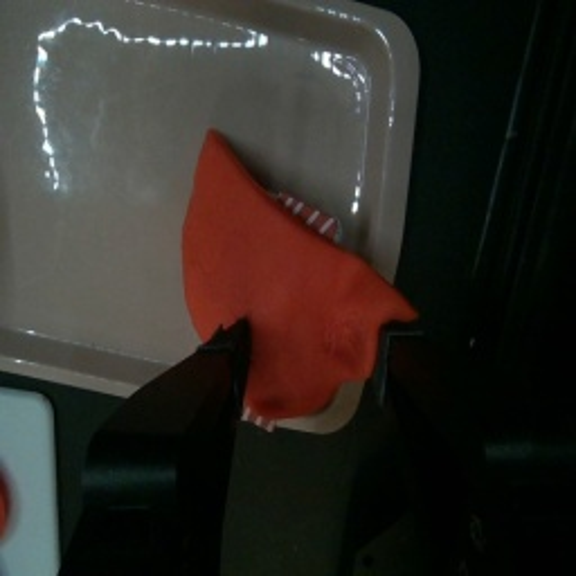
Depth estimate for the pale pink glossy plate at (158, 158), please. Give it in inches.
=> Around 6.1 inches
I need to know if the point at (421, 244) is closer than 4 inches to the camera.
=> No
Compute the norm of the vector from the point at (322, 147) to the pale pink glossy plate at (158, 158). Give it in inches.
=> Around 2.8 inches
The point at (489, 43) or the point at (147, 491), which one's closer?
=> The point at (147, 491)
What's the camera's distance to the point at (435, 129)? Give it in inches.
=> Around 6.0 inches
